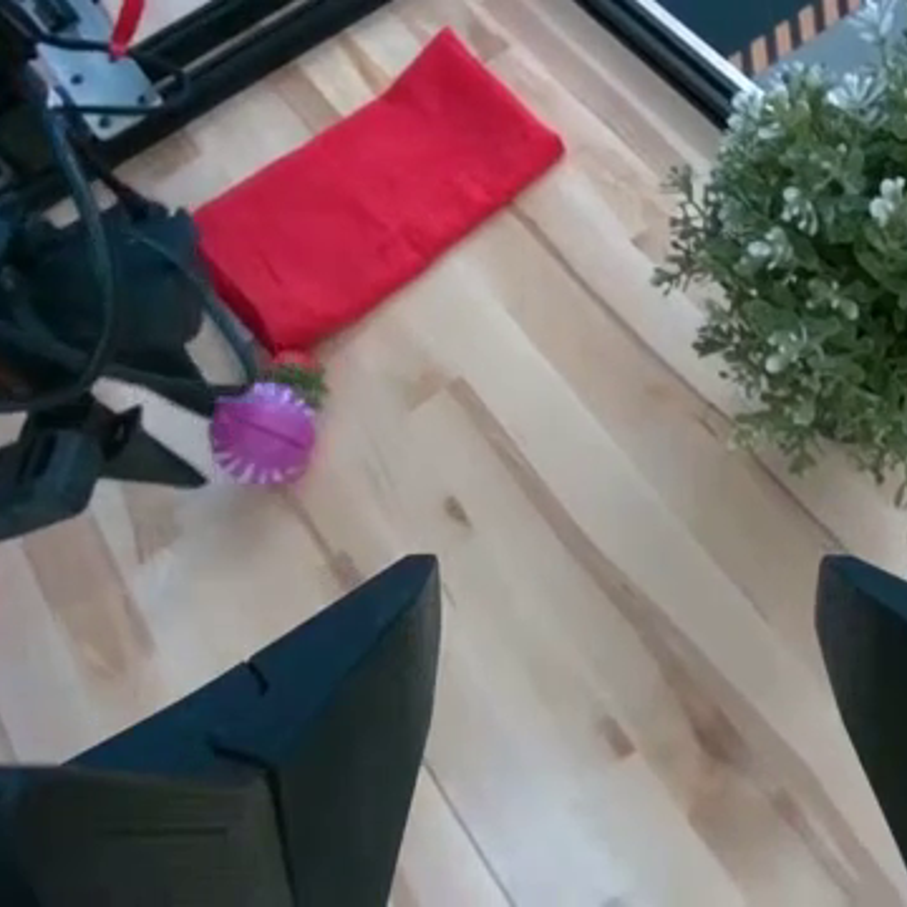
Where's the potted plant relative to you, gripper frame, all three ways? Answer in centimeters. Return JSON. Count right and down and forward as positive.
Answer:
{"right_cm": 8.8, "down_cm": -2.7, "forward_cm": 16.2}
